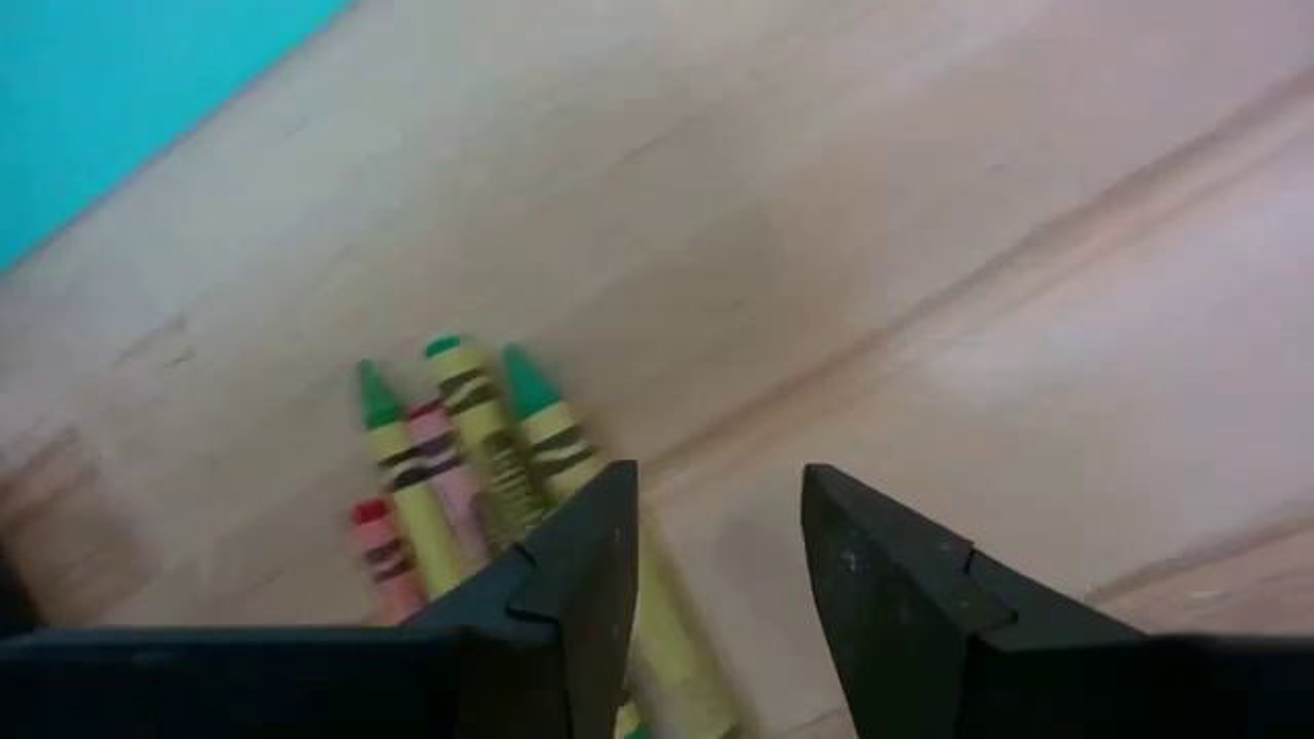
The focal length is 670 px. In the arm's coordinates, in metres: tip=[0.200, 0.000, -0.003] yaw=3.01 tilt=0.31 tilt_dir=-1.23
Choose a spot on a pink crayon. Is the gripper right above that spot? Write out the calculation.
Pink crayon: pixel (448, 475)
Spot straight below the gripper: (727, 477)
Offset right in the image ~ -0.052 m
Offset up in the image ~ -0.001 m
Image right, in the arm's axes = (cos(yaw), sin(yaw)) = (cos(3.01), sin(3.01)) = (-0.991, 0.131)
Image up, in the arm's axes = (-sin(yaw), cos(yaw)) = (-0.131, -0.991)
Move = offset right * image right + offset up * image up = -0.052 * (-0.991, 0.131) + (-0.001) * (-0.131, -0.991) = (0.052, -0.006) m
Goal = tip + move = (0.200, 0.000) + (0.052, -0.006) = (0.252, -0.006) m
Distance to move = sqrt(0.052**2 + (-0.006)**2) = 0.052 m
Lined up (within 0.02 m)? 0.052 >= 0.02, so no
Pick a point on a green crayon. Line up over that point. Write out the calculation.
Green crayon: pixel (563, 454)
Spot straight below the gripper: (727, 477)
Offset right in the image ~ -0.029 m
Offset up in the image ~ 0.004 m
Image right, in the arm's axes = (cos(yaw), sin(yaw)) = (cos(3.01), sin(3.01)) = (-0.991, 0.131)
Image up, in the arm's axes = (-sin(yaw), cos(yaw)) = (-0.131, -0.991)
Move = offset right * image right + offset up * image up = -0.029 * (-0.991, 0.131) + 0.004 * (-0.131, -0.991) = (0.028, -0.008) m
Goal = tip + move = (0.200, 0.000) + (0.028, -0.008) = (0.228, -0.008) m
Distance to move = sqrt(0.028**2 + (-0.008)**2) = 0.029 m
Already lined up (within 0.02 m)? 0.029 >= 0.02, so no
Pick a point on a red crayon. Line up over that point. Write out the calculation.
Red crayon: pixel (380, 545)
Spot straight below the gripper: (727, 477)
Offset right in the image ~ -0.068 m
Offset up in the image ~ -0.015 m
Image right, in the arm's axes = (cos(yaw), sin(yaw)) = (cos(3.01), sin(3.01)) = (-0.991, 0.131)
Image up, in the arm's axes = (-sin(yaw), cos(yaw)) = (-0.131, -0.991)
Move = offset right * image right + offset up * image up = -0.068 * (-0.991, 0.131) + (-0.015) * (-0.131, -0.991) = (0.069, 0.006) m
Goal = tip + move = (0.200, 0.000) + (0.069, 0.006) = (0.269, 0.006) m
Distance to move = sqrt(0.069**2 + 0.006**2) = 0.069 m
Already lined up (within 0.02 m)? 0.069 >= 0.02, so no
